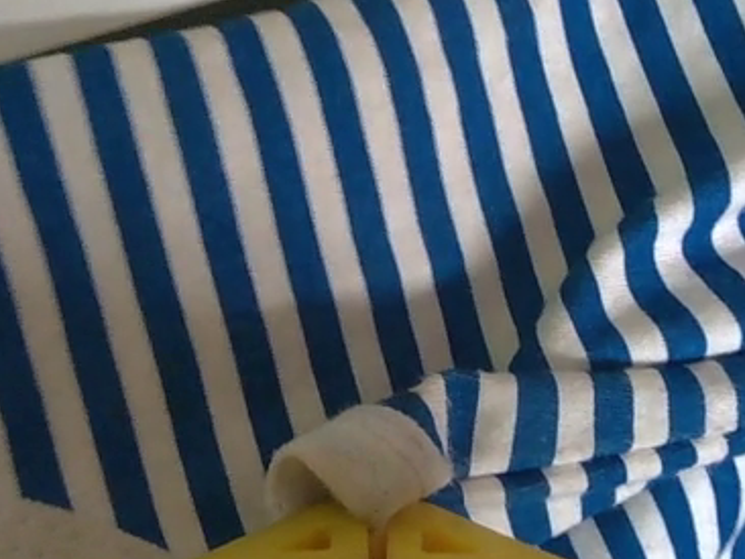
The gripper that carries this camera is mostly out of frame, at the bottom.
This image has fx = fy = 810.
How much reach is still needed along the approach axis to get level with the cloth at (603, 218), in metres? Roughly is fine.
0.04

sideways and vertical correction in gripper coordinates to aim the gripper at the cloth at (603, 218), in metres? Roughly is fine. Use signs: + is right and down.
[0.04, -0.02]

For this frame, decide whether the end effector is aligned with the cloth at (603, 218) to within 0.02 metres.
no

